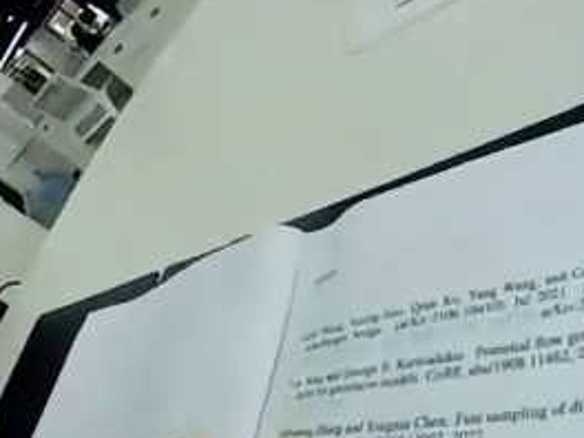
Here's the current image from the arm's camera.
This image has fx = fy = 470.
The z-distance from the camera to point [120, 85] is 288.5 centimeters.
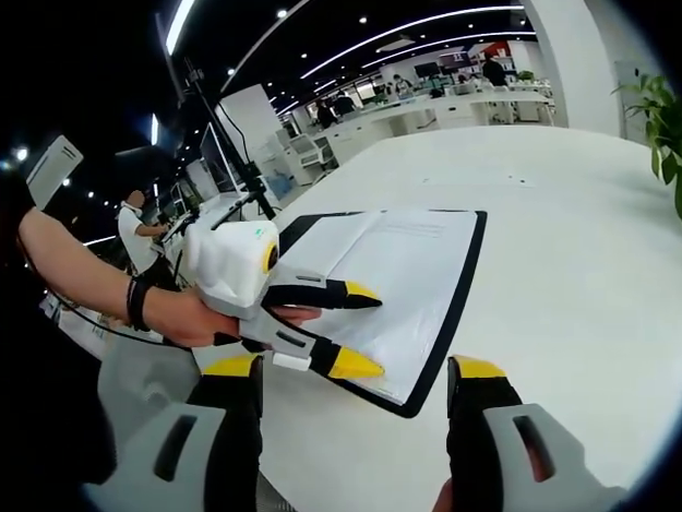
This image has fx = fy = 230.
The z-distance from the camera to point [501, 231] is 27.0 centimeters.
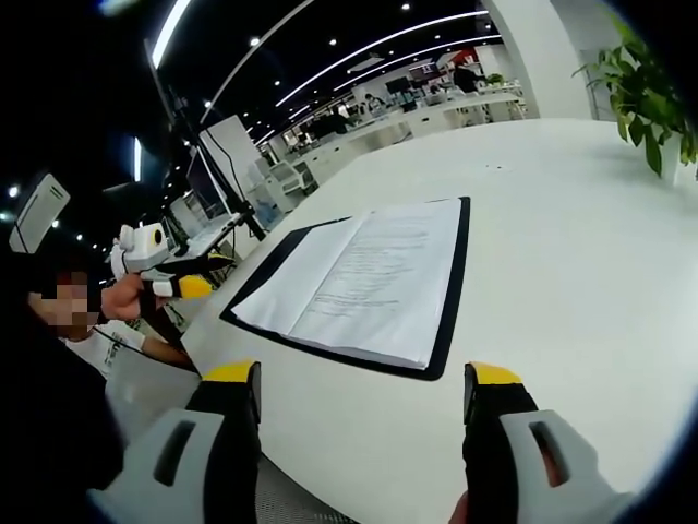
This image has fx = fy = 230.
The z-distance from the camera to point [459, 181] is 42.5 centimeters.
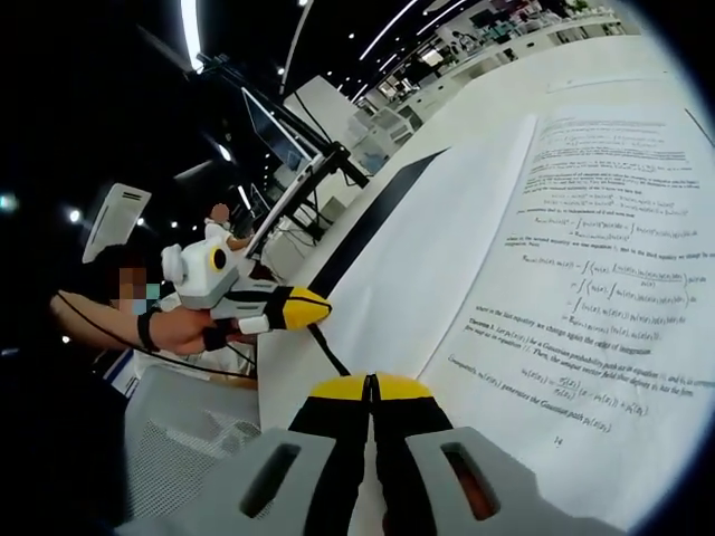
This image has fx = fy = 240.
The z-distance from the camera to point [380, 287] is 20.1 centimeters.
